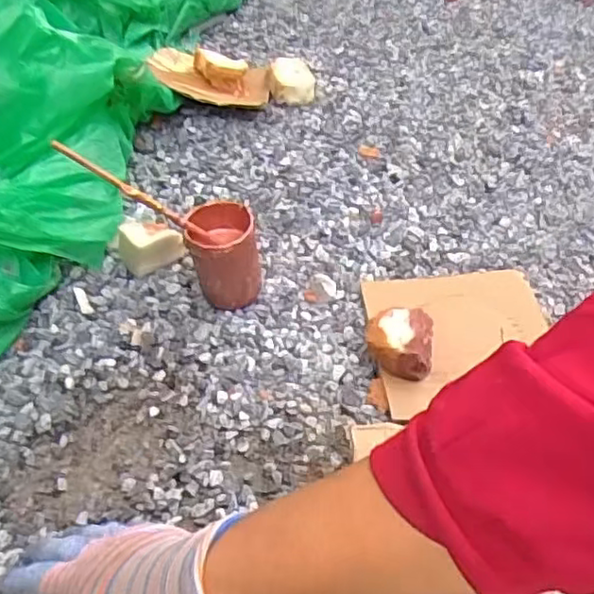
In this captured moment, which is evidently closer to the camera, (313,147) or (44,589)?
(44,589)

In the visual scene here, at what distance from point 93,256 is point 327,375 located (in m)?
0.222

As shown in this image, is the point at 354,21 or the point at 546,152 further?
the point at 354,21

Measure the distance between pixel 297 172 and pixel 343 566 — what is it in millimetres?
470

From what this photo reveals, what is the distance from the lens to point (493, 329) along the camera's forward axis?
21.46 inches

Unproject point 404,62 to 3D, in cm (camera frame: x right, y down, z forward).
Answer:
(14.3, -31.2, 84.1)

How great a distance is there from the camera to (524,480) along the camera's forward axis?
22.6 centimetres

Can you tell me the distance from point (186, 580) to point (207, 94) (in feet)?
1.827

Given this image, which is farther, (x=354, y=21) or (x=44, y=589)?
(x=354, y=21)

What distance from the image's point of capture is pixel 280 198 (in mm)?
647

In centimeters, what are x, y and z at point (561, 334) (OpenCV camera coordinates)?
(10.0, 1.4, 24.0)

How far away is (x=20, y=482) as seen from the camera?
477 millimetres

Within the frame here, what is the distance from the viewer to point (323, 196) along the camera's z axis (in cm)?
65.4

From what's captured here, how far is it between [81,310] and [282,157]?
0.880 ft

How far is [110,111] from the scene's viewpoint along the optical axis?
2.046 ft

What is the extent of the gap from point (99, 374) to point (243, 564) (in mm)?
277

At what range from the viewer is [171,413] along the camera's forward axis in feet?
1.672

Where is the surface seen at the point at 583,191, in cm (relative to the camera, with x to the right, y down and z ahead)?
(31.3, -11.5, 68.5)

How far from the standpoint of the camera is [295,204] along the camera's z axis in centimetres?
64.3

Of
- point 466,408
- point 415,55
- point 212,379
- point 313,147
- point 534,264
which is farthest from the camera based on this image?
point 415,55

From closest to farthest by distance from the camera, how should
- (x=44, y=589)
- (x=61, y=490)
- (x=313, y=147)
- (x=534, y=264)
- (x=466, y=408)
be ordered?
(x=466, y=408) → (x=44, y=589) → (x=61, y=490) → (x=534, y=264) → (x=313, y=147)

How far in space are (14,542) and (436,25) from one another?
0.829m

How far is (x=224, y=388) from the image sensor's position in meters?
0.511
